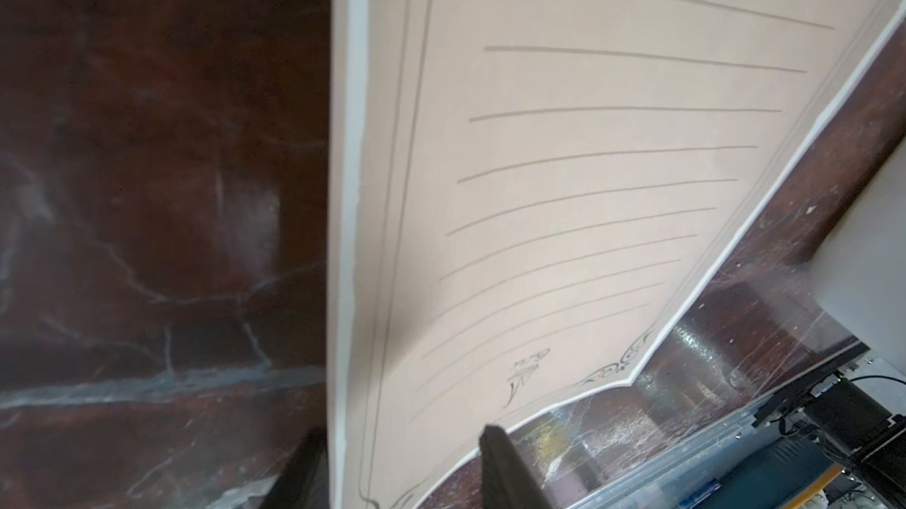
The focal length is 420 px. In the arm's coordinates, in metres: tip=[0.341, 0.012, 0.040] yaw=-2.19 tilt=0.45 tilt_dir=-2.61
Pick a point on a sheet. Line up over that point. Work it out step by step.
Sheet: at (586, 101)
Spot straight below the gripper: (375, 370)
Offset right in the picture ≈ 0.052 m
Offset up in the picture ≈ 0.061 m
Picture right, in the arm's axes = (cos(yaw), sin(yaw)) = (cos(-2.19), sin(-2.19)) = (-0.580, -0.814)
Picture up, in the arm's axes = (-sin(yaw), cos(yaw)) = (0.814, -0.580)
Move = offset right * picture right + offset up * picture up = 0.052 * (-0.580, -0.814) + 0.061 * (0.814, -0.580) = (0.019, -0.078) m
Target = tip + move = (0.341, 0.012) + (0.019, -0.078) = (0.360, -0.066) m
Length of the move = sqrt(0.019^2 + (-0.078)^2) = 0.080 m
Lined up to begin with (within 0.02 m)? 0.080 >= 0.02, so no
